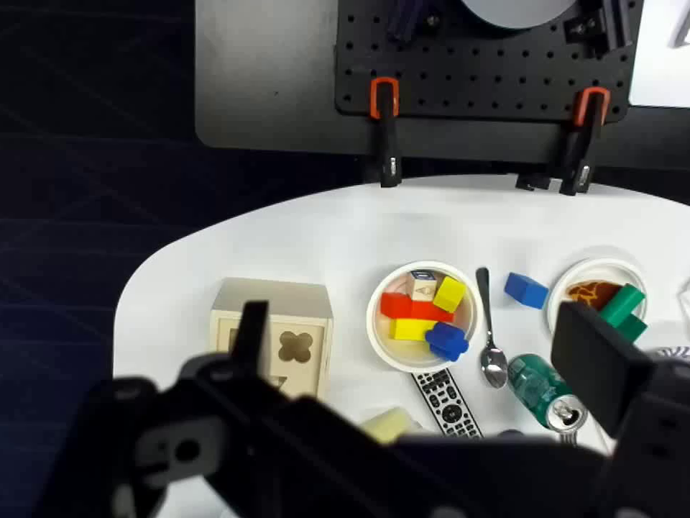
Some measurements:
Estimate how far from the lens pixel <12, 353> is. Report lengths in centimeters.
149.7 cm
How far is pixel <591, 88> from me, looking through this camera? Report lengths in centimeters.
56.8 cm
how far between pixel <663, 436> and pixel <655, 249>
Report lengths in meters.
0.794 m
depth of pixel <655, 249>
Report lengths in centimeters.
78.4 cm
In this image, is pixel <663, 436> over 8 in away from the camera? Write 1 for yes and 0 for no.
0
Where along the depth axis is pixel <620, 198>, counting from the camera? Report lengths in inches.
30.0 in
